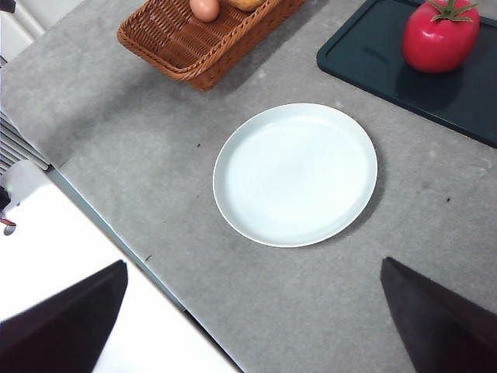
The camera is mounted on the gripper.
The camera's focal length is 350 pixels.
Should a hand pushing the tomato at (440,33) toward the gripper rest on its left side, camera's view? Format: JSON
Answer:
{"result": "no"}
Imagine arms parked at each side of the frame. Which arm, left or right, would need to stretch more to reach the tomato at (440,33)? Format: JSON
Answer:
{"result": "left"}
